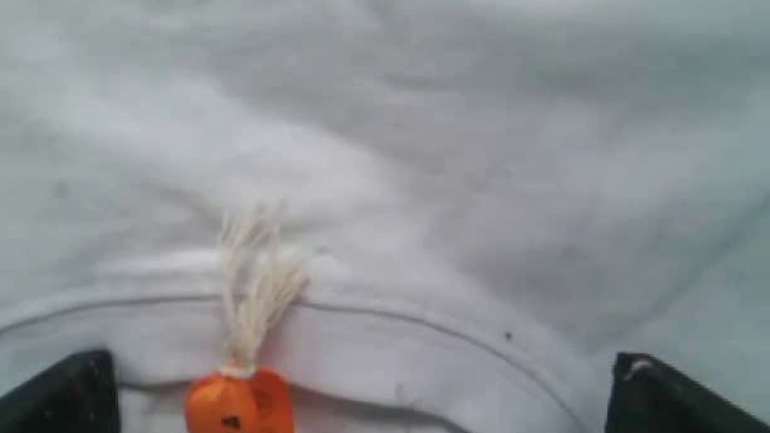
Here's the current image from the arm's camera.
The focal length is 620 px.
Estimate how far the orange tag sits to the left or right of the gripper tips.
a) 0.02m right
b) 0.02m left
b
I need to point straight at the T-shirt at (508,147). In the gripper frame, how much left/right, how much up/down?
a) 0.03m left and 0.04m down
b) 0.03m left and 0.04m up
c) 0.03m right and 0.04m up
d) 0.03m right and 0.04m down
c
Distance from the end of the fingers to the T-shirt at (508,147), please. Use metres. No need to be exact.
0.05m
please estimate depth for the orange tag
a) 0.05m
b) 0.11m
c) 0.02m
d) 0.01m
b
